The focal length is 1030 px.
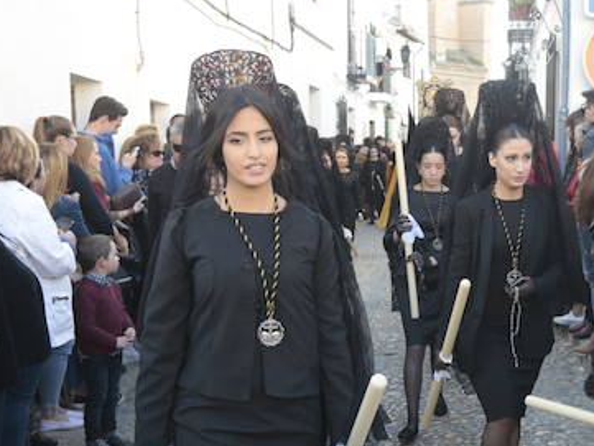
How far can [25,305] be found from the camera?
4.98m

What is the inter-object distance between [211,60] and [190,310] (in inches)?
38.5

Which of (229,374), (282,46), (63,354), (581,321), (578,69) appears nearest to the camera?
(229,374)

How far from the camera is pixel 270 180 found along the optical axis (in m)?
3.06

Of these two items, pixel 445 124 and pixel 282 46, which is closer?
pixel 445 124

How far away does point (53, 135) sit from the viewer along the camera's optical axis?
712 cm

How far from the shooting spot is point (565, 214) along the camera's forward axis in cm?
476

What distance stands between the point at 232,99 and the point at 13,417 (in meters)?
2.97

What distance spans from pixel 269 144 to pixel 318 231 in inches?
11.2

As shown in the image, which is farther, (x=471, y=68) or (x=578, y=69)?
(x=471, y=68)

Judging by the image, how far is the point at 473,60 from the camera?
58.0 metres

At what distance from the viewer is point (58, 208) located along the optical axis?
6.68 meters

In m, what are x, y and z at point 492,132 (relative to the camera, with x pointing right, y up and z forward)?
(0.94, 0.44, 4.96)

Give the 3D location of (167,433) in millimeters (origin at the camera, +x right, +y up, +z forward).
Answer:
(-369, -606, 3022)

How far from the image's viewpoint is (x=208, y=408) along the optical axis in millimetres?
2938

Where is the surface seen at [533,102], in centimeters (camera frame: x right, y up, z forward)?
(113, 58, 489)

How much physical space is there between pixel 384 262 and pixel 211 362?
40.6ft

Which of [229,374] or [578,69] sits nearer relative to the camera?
[229,374]

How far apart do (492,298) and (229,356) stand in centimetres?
206

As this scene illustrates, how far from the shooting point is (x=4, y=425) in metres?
5.36

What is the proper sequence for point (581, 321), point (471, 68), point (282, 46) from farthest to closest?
point (471, 68)
point (282, 46)
point (581, 321)

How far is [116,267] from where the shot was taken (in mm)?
6441

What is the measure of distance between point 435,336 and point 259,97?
3.30 meters
